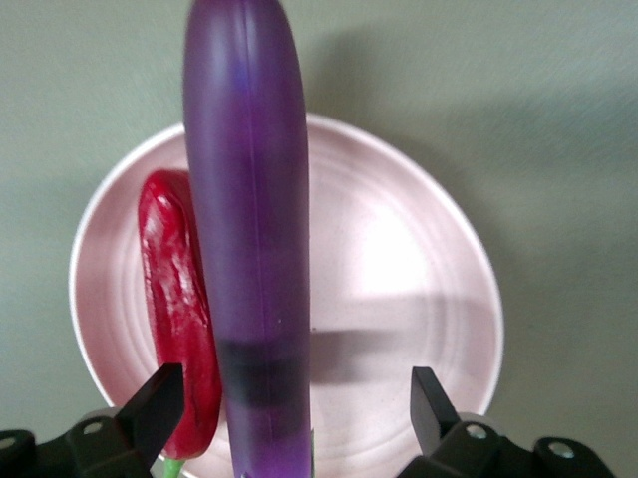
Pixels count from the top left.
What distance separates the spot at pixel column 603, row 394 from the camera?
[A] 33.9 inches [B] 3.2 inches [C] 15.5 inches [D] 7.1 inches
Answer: [D] 7.1 inches
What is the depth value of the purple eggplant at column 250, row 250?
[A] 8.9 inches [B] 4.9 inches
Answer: [B] 4.9 inches
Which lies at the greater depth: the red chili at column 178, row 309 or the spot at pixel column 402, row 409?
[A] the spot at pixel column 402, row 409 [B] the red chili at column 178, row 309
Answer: [A] the spot at pixel column 402, row 409
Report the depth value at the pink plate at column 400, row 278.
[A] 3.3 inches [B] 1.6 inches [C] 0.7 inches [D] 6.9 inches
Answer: [D] 6.9 inches
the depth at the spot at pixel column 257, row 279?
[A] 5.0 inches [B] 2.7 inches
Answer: [A] 5.0 inches
